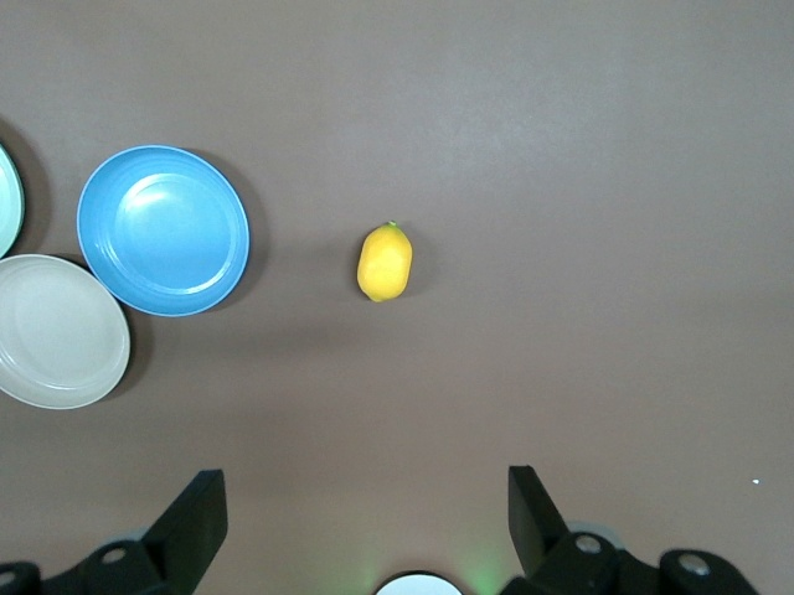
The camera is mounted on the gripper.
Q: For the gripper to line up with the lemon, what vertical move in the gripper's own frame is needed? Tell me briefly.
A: That's 5.7cm up, gripper frame.
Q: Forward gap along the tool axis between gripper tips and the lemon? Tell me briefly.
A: 35.1cm in the pointing direction.
